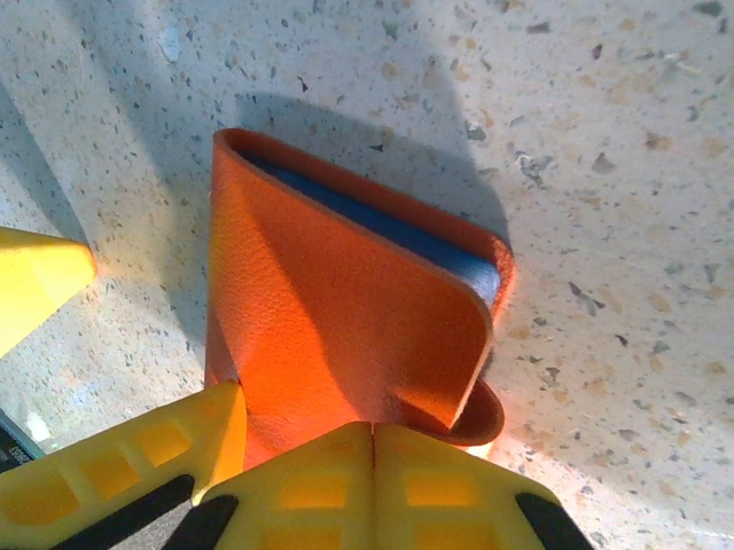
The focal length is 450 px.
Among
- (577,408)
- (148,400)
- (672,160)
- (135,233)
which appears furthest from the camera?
(148,400)

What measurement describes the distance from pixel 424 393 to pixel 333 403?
2.5 cm

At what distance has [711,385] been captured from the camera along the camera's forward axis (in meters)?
0.071

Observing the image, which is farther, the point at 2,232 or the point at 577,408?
the point at 2,232

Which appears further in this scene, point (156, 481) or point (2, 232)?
point (2, 232)

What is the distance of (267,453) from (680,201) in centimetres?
11.1

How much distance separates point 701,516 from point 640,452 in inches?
0.56

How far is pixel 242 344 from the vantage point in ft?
0.370

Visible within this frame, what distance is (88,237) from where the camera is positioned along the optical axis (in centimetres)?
17.0

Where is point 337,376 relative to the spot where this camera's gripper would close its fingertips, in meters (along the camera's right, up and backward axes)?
(-0.008, 0.013, -0.006)

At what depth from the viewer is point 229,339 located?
0.381 ft

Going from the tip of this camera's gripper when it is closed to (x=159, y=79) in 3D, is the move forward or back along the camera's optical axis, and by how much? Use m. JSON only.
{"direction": "forward", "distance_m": 0.024}

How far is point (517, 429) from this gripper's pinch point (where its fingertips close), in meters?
0.030

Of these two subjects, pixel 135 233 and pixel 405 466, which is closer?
pixel 405 466

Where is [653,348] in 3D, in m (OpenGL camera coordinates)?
(0.047, -0.011, -0.074)

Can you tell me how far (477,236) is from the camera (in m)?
0.082

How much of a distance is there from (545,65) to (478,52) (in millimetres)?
11

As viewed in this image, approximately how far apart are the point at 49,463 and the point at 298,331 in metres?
0.053

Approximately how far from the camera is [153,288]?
0.155 metres

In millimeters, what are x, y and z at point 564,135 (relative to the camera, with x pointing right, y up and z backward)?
(31, 23, -70)

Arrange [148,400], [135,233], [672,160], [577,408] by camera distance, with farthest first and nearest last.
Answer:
[148,400] → [135,233] → [577,408] → [672,160]

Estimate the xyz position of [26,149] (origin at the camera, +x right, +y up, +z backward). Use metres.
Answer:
(-0.132, 0.050, -0.172)

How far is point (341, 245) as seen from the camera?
86 millimetres

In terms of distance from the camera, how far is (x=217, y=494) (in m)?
0.064

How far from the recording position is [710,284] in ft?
0.217

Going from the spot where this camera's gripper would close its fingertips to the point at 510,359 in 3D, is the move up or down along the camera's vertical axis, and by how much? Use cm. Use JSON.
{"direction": "up", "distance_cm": 1.9}
